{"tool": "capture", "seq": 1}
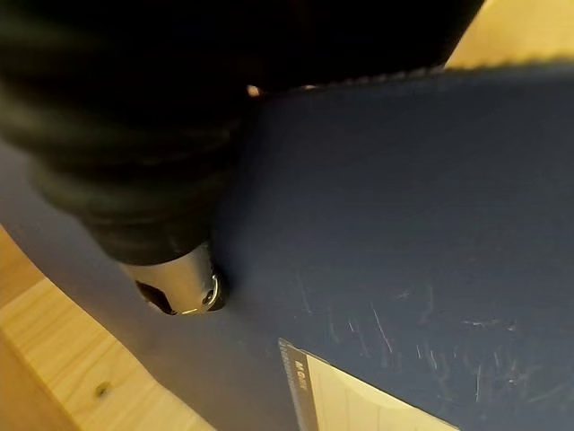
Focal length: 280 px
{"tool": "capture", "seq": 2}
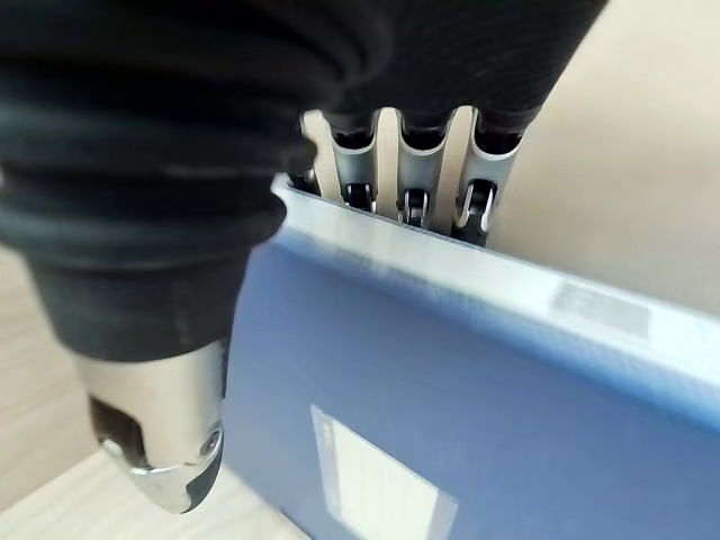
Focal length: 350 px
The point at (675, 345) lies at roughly 3 in from the camera.
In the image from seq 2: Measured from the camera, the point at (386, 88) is 3 in away.
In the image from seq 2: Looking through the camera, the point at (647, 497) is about 3 in away.
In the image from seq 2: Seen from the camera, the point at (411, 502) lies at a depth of 6 in.
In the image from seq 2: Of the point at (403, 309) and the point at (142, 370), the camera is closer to the point at (142, 370).
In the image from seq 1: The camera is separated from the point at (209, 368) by 7 in.
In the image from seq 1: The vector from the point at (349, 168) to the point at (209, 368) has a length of 6 in.
